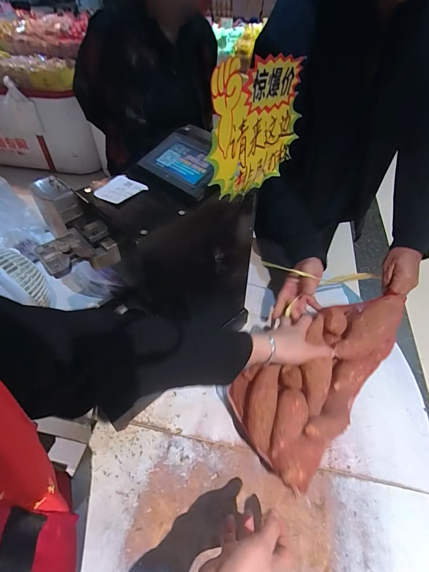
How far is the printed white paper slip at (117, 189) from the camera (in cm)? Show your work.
Endpoints: (93, 193), (148, 188)
Real size ~ 7.8 cm
Size in the image = sqrt((148 - 93)**2 + (193 - 188)**2) = 55 px
Focal length ~ 300 px
Depth = focal length * real size / size in the image = 300 * 7.8 / 55 = 42.5 cm
